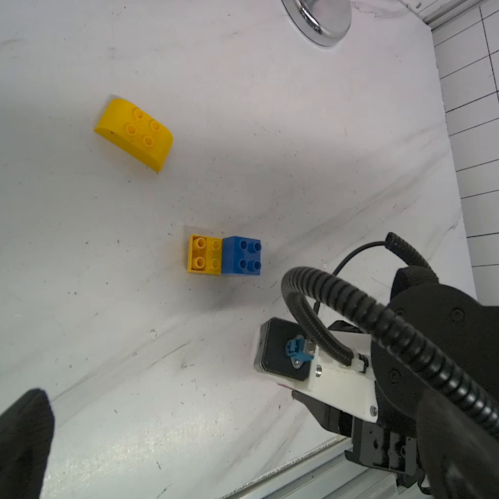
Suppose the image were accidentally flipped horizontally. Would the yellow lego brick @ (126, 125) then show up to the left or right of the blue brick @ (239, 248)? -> Right
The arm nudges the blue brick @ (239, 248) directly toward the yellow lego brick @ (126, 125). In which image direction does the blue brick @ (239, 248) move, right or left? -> Left
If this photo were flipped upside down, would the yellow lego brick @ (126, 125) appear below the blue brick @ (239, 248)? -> Yes
